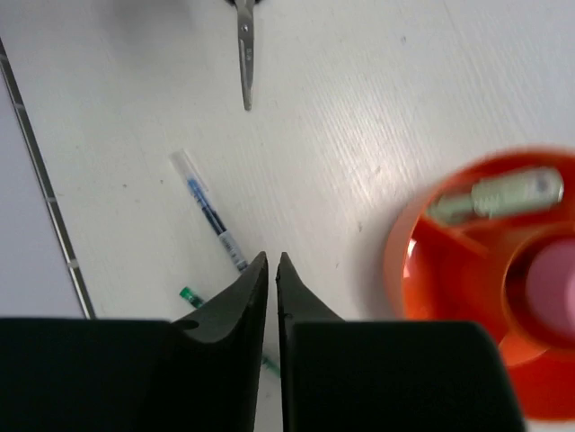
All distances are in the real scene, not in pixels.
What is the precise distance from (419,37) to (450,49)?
2.8cm

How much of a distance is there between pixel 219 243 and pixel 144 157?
0.343 ft

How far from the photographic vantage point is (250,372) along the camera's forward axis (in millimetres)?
85

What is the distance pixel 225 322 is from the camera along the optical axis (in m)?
0.078

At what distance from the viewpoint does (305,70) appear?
0.302 meters

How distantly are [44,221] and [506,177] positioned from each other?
0.375 meters

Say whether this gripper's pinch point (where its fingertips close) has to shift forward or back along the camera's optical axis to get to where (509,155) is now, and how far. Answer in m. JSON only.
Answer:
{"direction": "forward", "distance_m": 0.045}

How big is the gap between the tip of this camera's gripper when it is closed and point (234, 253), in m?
0.152

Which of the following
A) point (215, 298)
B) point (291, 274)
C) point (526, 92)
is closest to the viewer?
point (215, 298)

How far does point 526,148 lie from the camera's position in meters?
0.280

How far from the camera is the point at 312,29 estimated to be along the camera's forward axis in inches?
11.93

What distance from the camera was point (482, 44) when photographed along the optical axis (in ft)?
0.942

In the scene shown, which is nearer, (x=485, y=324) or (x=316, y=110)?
(x=485, y=324)

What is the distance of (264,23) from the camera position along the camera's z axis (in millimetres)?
308

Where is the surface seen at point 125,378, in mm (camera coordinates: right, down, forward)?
(-14, 14, 31)

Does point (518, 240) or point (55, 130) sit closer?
point (518, 240)

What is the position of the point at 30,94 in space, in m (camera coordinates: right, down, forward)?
(-0.244, -0.121, 0.330)

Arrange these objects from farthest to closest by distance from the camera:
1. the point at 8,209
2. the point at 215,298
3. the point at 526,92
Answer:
the point at 8,209
the point at 526,92
the point at 215,298

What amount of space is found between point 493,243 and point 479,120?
136 mm

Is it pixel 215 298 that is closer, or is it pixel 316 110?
pixel 215 298

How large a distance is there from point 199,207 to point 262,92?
4.49 inches

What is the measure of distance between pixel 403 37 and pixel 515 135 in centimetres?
12.2

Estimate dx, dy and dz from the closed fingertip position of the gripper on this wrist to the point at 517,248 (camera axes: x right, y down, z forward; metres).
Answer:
(0.118, -0.003, 0.020)

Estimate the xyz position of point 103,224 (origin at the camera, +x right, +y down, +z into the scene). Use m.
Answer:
(-0.167, 0.003, 0.317)

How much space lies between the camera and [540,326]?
16.6cm

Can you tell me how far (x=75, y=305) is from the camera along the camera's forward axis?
31.3cm

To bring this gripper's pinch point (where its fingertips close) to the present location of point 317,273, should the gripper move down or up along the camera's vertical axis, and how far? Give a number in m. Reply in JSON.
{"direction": "down", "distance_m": 0.027}
